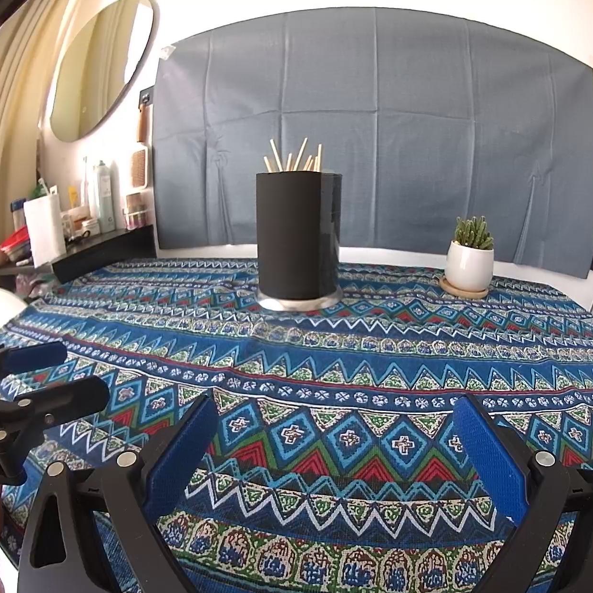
Find the real distance, not the image one, between the black holder at (x=297, y=205) and the small potted plant at (x=469, y=270). I need it in cm. Answer in JSON.
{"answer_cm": 26.4}
Tell me the width of the black holder at (x=297, y=205) in the real world. I need it in cm. Answer in JSON.
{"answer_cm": 10.0}
When you look at this picture and think about how far things are from the camera, which would you say is nearer, the small potted plant at (x=469, y=270) or the black holder at (x=297, y=205)? Answer in JSON.
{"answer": "black holder"}
I want to know how far the grey cloth at (x=440, y=119) is from the camera. I need it in cm. Answer in JSON.
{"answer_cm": 48.6}
